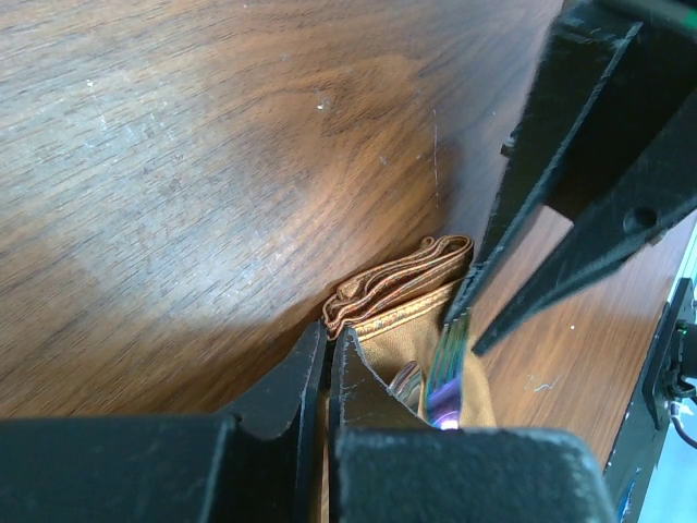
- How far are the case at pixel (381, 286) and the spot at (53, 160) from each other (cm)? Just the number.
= 10.7
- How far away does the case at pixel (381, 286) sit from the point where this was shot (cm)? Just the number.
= 16.1
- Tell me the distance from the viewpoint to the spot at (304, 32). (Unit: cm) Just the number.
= 14.4
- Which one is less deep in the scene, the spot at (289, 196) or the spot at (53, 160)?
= spot at (53, 160)
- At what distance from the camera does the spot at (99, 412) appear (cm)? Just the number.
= 10.8
